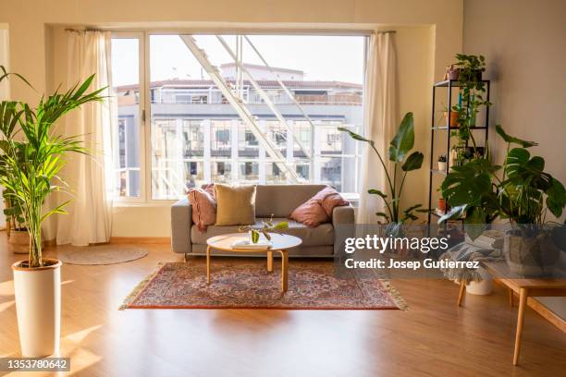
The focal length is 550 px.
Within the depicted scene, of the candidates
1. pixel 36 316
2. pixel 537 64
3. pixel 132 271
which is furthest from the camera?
pixel 132 271

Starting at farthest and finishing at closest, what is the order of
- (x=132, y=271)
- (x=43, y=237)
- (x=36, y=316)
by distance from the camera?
1. (x=43, y=237)
2. (x=132, y=271)
3. (x=36, y=316)

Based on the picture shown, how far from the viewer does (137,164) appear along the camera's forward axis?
255 inches

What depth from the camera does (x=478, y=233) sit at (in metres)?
3.62

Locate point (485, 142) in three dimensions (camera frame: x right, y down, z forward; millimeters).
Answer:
(1913, -433, 5160)

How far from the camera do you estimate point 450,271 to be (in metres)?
3.92

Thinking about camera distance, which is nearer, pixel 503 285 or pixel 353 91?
pixel 503 285

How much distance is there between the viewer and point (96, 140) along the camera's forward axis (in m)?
6.14

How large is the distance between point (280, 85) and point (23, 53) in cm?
285

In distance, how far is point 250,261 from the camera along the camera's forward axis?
5.40 m

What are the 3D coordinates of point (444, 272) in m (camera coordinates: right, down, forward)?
(1.20, 0.62, 4.04)

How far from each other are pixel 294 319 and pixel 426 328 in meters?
0.88

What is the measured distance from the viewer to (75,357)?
122 inches

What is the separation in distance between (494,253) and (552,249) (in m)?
0.50

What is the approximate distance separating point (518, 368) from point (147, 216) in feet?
14.6

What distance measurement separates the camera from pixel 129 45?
6316 millimetres

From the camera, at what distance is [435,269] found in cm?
515

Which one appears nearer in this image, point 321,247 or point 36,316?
point 36,316

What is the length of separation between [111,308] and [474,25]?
4365 millimetres

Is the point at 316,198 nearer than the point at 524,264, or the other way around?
the point at 524,264

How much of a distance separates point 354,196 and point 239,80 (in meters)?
1.93

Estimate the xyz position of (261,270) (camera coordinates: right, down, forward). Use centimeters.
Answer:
(-20, 76, 507)

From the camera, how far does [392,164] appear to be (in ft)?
20.2
